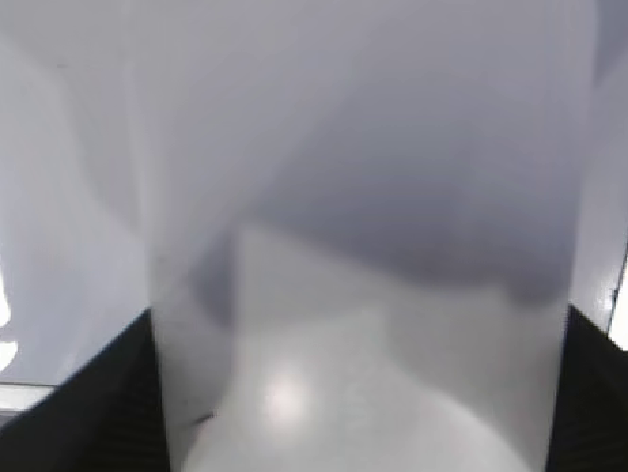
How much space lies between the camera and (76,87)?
16.5cm

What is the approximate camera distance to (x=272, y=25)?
83 mm

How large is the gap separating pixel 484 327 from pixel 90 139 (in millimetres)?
116

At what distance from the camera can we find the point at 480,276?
0.09m

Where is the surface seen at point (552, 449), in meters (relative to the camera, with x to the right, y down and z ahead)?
(0.037, 0.033, 0.104)

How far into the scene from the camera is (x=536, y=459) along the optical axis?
10.7cm

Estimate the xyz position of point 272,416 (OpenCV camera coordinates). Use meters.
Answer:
(-0.006, 0.027, 0.103)

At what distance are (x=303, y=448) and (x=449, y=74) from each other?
60 millimetres

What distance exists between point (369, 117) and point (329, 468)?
5.6 cm

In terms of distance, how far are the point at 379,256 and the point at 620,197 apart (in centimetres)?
10.1

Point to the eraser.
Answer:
(362, 154)

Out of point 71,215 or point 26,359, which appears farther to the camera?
point 26,359

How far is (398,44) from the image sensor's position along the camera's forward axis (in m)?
0.08

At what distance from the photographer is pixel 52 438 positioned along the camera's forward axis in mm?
80

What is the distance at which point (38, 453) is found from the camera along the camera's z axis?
0.252 ft

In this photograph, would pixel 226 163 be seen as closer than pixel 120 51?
Yes

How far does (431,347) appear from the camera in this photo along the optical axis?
3.84 inches
